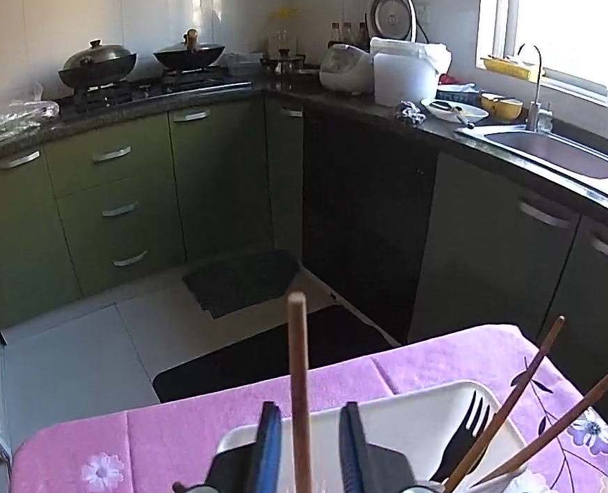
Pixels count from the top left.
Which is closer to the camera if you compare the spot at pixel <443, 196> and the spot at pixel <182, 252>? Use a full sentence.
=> Of the spot at pixel <443, 196> and the spot at pixel <182, 252>, the one in front from the camera's view is the spot at pixel <443, 196>.
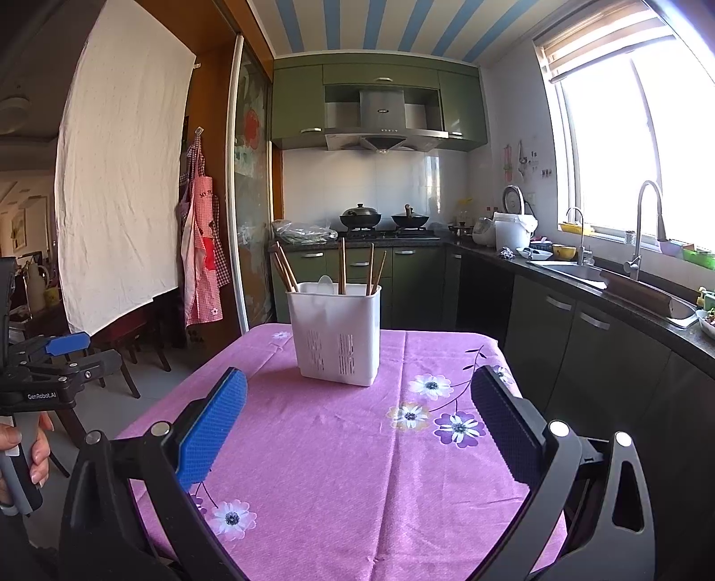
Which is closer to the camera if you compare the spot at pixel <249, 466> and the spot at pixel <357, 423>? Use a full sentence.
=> Of the spot at pixel <249, 466> and the spot at pixel <357, 423>, the one in front from the camera's view is the spot at pixel <249, 466>.
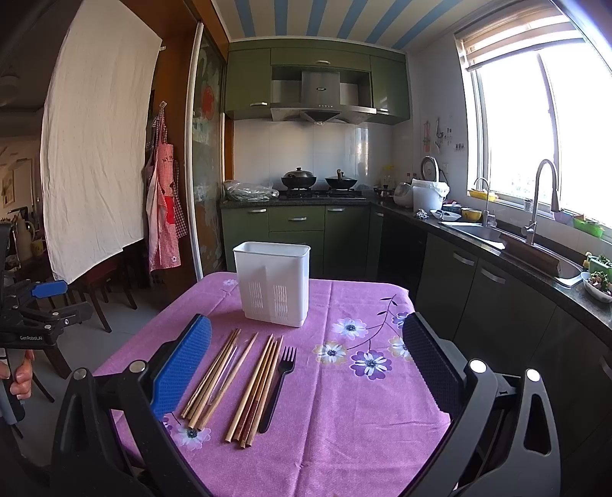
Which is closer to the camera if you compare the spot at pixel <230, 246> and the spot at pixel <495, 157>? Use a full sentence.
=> Of the spot at pixel <230, 246> and the spot at pixel <495, 157>, the one in front from the camera's view is the spot at pixel <495, 157>.
